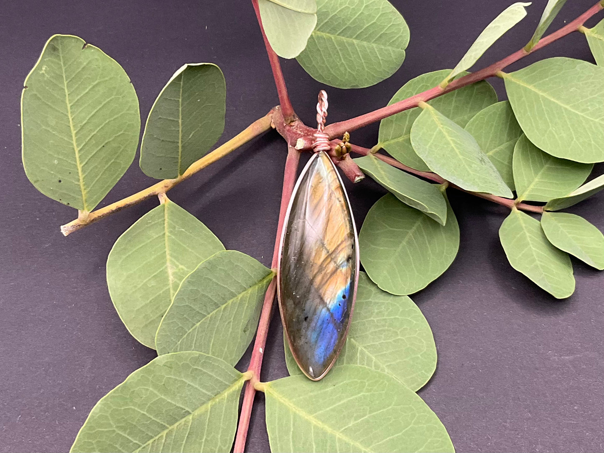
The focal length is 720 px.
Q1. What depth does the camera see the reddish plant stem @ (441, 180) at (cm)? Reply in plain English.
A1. The estimated depth of the reddish plant stem @ (441, 180) from the camera is 18.0 cm.

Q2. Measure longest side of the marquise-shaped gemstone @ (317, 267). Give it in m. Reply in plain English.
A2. The true length of the marquise-shaped gemstone @ (317, 267), not its pixel size, is 0.050 m.

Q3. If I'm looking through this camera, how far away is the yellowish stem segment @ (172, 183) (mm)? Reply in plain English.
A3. The range from the camera to the yellowish stem segment @ (172, 183) is 170 mm.

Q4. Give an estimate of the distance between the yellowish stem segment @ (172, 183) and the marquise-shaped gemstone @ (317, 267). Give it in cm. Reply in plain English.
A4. In the real scene, the yellowish stem segment @ (172, 183) and the marquise-shaped gemstone @ (317, 267) are separated by 4.1 cm, point to point.

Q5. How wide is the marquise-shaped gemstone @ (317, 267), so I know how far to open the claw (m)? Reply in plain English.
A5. A gripper closing on the marquise-shaped gemstone @ (317, 267) needs an opening of about 0.017 m.

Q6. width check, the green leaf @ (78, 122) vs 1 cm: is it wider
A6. Yes.

